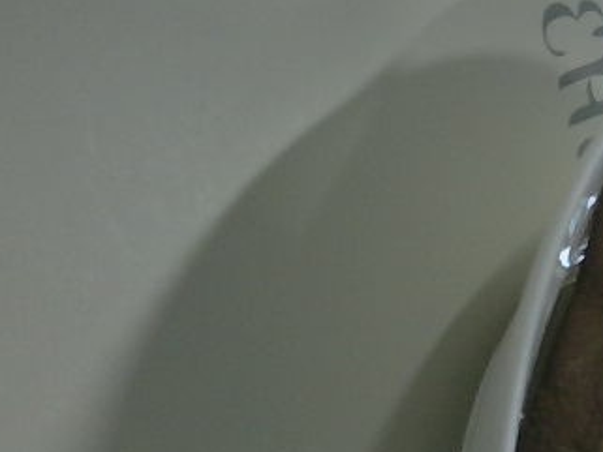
the surface at (479, 366) behind the surface at (280, 141) (depth) ... 1.8 inches
the surface at (553, 38) behind the surface at (263, 197) (depth) ... 2.2 inches
the surface at (324, 259) behind the surface at (76, 184) (depth) ... 1.4 inches
